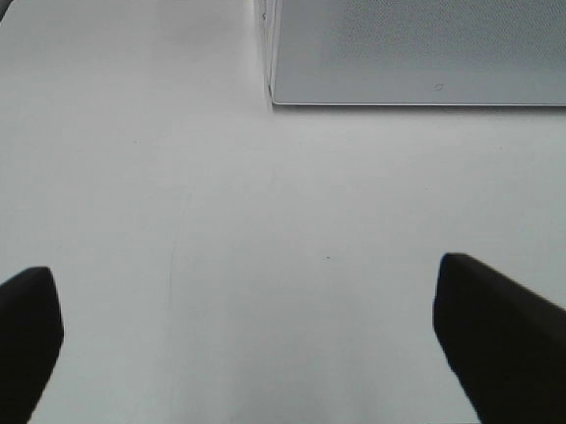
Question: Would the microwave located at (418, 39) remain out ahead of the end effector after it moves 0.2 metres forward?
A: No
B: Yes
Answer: B

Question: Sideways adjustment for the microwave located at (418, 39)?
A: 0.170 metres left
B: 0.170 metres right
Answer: B

